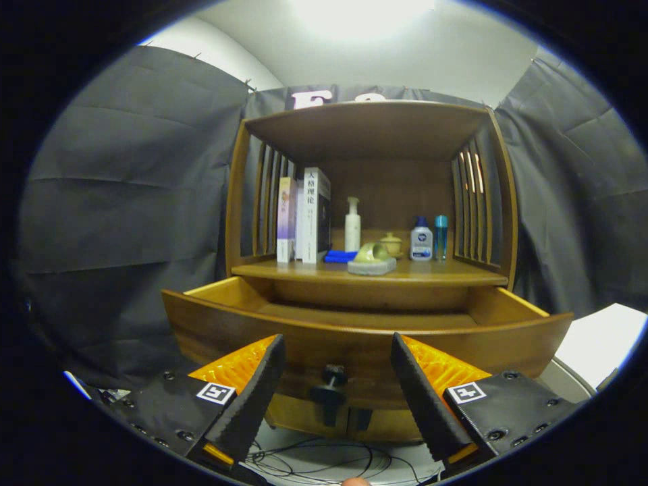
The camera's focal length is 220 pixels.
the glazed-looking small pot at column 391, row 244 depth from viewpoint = 578 mm
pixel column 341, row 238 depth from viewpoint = 708 mm
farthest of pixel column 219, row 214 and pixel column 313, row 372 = Pixel column 219, row 214
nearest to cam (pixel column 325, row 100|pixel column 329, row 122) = Pixel column 329, row 122
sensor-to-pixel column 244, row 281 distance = 430 mm
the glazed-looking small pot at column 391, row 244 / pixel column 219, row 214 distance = 811 mm
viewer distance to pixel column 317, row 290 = 518 mm
